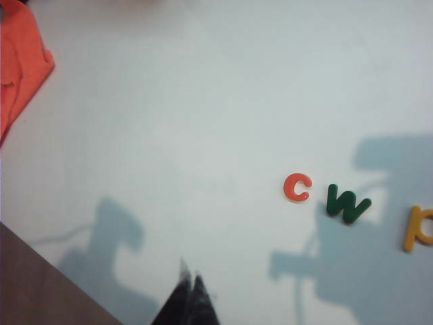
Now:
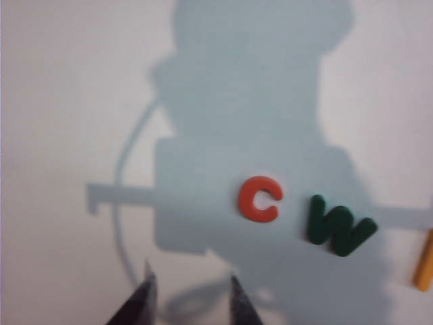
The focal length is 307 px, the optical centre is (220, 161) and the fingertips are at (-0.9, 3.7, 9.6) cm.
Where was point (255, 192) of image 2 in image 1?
[294, 183]
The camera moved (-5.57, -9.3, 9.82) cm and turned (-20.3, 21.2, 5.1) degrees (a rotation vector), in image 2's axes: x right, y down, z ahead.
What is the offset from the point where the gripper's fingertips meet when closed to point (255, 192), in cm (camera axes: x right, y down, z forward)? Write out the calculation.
In image 1: (294, 183)
Lens distortion: small
Without the rotation = (294, 183) rotated by (20.3, -21.2, -5.1) degrees = (175, 70)
Shift in y = 70 - 192 = -122 px
Pixels from centre = 70 - 161 = -91 px
Depth = (focal length × move down - pixels from centre × move ahead) / shift = (307 × (-9.3) - (-91) × 9.82) / (-122) = (-2855.1 - (-893.62)) / (-122) = -1961.48 / (-122) = 16.1 cm
Right of the camera = (x - centre x) × depth / focal length = (255 - 220) × 16.1 / 307 = 1.8 cm
Down from the camera = (y - centre y) × depth / focal length = (192 - 161) × 16.1 / 307 = 1.6 cm
Offset = (right, down, depth) - fingertips = (1.8, 1.6, 16.1) - (-0.9, 3.7, 9.6) = (2.7, -2.1, 6.5) cm
Between the fingers? no
